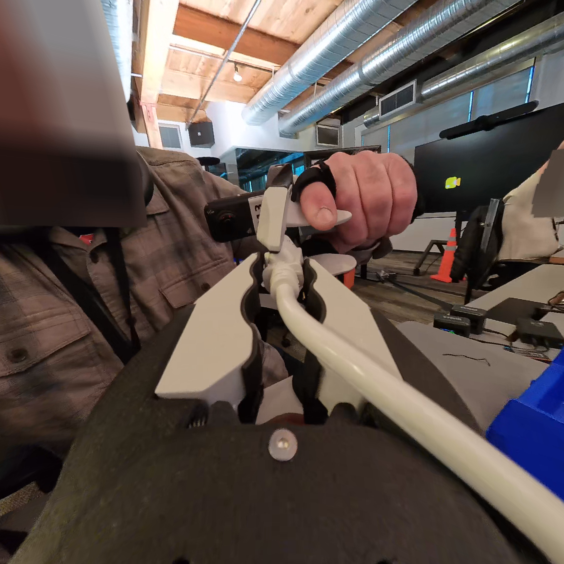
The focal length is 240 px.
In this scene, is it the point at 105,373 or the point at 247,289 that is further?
the point at 105,373

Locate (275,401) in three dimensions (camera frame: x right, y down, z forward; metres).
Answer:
(-0.010, 0.191, 0.380)

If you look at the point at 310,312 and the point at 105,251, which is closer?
the point at 310,312

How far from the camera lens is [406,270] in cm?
390.5

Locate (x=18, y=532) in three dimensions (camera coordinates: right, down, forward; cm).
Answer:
(-26.1, 24.9, 23.5)

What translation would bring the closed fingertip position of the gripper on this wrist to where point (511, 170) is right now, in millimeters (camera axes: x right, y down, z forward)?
(2579, -1236, 2510)

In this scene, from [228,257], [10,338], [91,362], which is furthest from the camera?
[228,257]

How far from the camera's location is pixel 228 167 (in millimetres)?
4862

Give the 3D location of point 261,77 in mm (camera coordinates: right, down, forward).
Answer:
(-351, -3519, 4064)

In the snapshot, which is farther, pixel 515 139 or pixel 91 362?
pixel 515 139

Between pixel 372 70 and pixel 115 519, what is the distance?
4.349m

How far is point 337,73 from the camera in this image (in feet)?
12.844

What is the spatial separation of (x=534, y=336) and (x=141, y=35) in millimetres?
3931

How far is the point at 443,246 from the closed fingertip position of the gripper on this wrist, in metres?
4.593

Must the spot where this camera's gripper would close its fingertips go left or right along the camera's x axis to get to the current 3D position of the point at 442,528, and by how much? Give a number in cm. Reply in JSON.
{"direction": "right", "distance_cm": 2.6}

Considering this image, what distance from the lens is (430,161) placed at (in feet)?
10.861

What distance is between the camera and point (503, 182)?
272.9cm

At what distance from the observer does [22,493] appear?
27.2 centimetres

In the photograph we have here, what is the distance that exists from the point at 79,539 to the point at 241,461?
0.027m

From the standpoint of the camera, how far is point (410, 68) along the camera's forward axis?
152.78 inches

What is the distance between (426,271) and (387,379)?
14.119ft

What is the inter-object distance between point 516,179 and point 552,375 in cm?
347.2

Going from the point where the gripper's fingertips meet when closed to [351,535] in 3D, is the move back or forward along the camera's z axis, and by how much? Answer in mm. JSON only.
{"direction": "back", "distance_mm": 114}

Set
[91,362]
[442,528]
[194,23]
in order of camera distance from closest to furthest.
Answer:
[442,528], [91,362], [194,23]

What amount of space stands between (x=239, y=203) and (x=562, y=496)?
40.5 cm

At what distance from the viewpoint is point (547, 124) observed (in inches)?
93.59

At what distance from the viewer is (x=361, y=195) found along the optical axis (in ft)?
0.594
